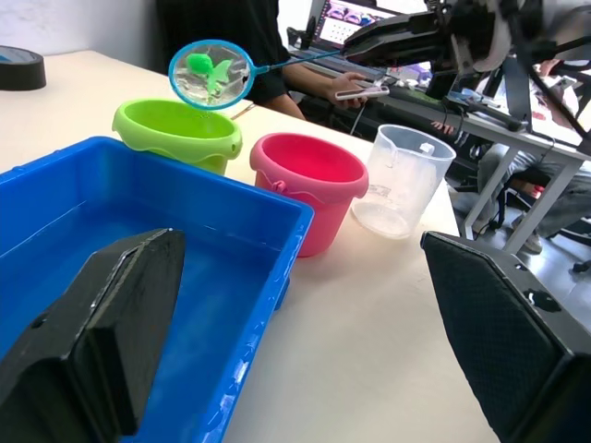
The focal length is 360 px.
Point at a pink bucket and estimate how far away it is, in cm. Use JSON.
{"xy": [315, 168], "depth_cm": 39.8}
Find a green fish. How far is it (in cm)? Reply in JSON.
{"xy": [199, 64], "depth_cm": 31.2}
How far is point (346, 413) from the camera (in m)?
0.225
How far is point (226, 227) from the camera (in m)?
0.299
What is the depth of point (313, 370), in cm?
24.4
